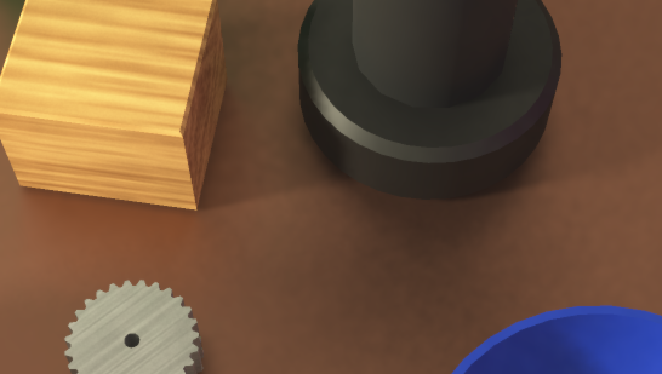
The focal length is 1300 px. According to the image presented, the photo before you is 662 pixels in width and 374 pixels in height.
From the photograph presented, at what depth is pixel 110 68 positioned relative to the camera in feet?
1.49

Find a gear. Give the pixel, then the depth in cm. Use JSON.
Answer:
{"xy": [135, 351], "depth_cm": 44.0}

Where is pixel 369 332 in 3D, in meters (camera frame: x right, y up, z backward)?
(0.014, -0.052, -0.464)

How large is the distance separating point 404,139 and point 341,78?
3.5cm

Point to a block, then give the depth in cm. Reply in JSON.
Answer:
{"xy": [112, 91], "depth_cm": 44.9}

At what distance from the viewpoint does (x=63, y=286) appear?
1.550 ft

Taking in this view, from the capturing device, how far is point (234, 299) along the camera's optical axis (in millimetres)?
470

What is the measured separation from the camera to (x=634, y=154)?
50.0cm

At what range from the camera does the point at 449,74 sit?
1.478ft

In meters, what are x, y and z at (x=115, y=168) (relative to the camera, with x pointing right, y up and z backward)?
(-0.078, 0.007, -0.468)

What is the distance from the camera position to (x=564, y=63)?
0.52 meters

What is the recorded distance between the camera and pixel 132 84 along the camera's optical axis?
450 millimetres

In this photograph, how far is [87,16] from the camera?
464 mm
